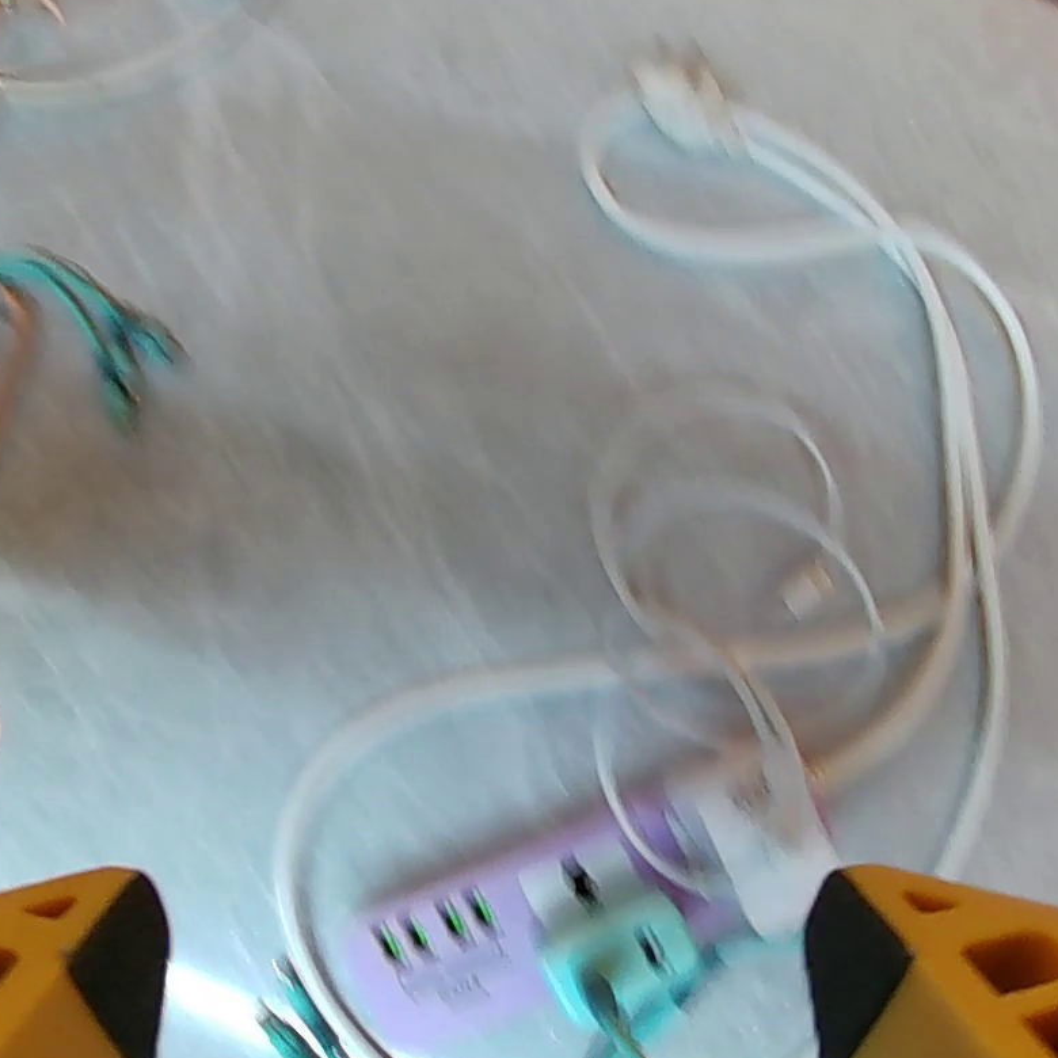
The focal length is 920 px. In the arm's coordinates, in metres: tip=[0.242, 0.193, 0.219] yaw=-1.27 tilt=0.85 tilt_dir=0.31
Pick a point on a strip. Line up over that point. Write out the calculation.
Strip: pixel (457, 942)
Going straight down, the gripper lands at: (485, 823)
Gap right in the picture: about -0.009 m
Gap up in the picture: about -0.038 m
Picture right, in the arm's axes = (cos(yaw), sin(yaw)) = (cos(-1.27), sin(-1.27)) = (0.296, -0.955)
Picture up, in the arm's axes = (-sin(yaw), cos(yaw)) = (0.955, 0.296)
Move = gap right * picture right + gap up * picture up = -0.009 * (0.296, -0.955) + (-0.038) * (0.955, 0.296) = (-0.039, -0.003) m
New position = tip + move = (0.242, 0.193) + (-0.039, -0.003) = (0.203, 0.190) m
Distance to move = sqrt((-0.039)^2 + (-0.003)^2) = 0.039 m
Lined up before moving (within 0.02 m)? 0.039 >= 0.02, so no
